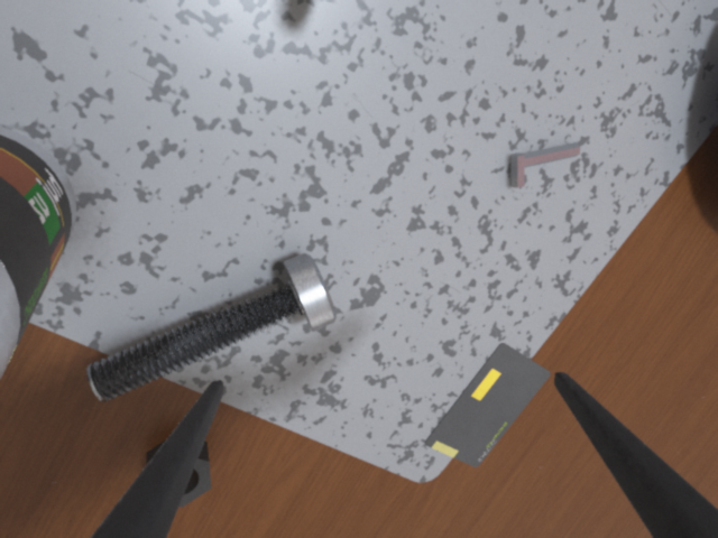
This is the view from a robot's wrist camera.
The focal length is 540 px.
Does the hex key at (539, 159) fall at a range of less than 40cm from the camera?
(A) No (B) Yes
B
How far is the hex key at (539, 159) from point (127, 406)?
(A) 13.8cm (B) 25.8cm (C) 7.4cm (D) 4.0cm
B
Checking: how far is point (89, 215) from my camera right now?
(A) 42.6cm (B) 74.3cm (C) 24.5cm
C
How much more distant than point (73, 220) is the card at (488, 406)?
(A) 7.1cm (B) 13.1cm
B
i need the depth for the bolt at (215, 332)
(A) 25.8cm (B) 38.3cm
A
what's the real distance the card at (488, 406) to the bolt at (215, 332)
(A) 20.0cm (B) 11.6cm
A
